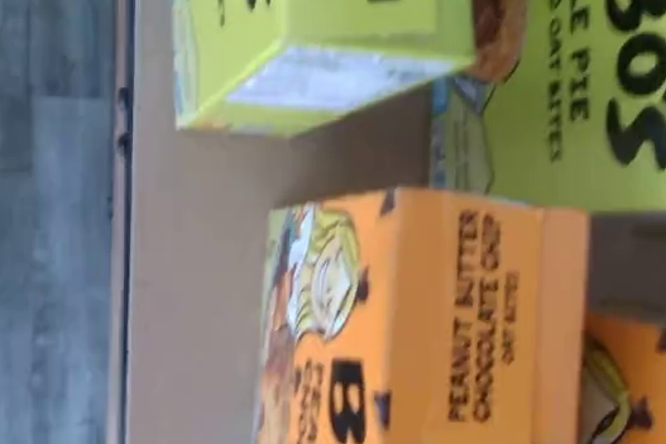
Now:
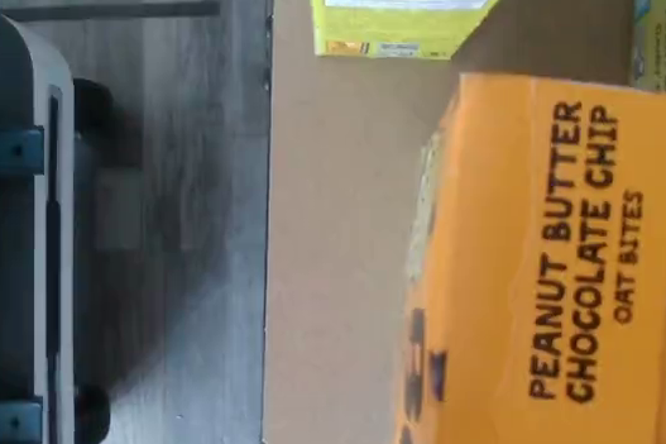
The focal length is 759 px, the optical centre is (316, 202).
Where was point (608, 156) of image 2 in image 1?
[495, 248]
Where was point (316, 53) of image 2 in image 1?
[178, 125]
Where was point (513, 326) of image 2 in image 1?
[437, 372]
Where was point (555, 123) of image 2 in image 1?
[461, 226]
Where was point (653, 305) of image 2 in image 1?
[525, 350]
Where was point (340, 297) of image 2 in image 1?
[200, 346]
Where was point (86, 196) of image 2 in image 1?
out of view
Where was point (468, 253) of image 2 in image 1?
[405, 319]
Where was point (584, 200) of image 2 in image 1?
[481, 279]
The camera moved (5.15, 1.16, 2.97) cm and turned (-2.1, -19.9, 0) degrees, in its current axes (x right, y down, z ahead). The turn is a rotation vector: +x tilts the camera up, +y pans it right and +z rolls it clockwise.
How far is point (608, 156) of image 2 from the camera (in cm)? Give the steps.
Match in image 1: (495, 248)
Lens distortion: small
Without the rotation = (495, 248) rotated by (2.1, 19.9, 0) degrees = (811, 225)
Disparity in x = 811 - 608 = 203 px
Pixels from centre = 811 - 316 = 495 px
Depth = (focal length * move right - pixels from centre * move ahead) / disparity = (759 * 5.15 - 495 * 2.97) / 203 = (3908.85 - 1470.15) / 203 = 2438.7 / 203 = 12.0 cm
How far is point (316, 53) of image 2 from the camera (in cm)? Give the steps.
Match in image 1: (178, 125)
Lens distortion: small
Without the rotation = (178, 125) rotated by (2.1, 19.9, 0) degrees = (444, 97)
Disparity in x = 444 - 316 = 128 px
Pixels from centre = 444 - 316 = 128 px
Depth = (focal length * move right - pixels from centre * move ahead) / disparity = (759 * 5.15 - 128 * 2.97) / 128 = (3908.85 - 380.16) / 128 = 3528.69 / 128 = 27.6 cm
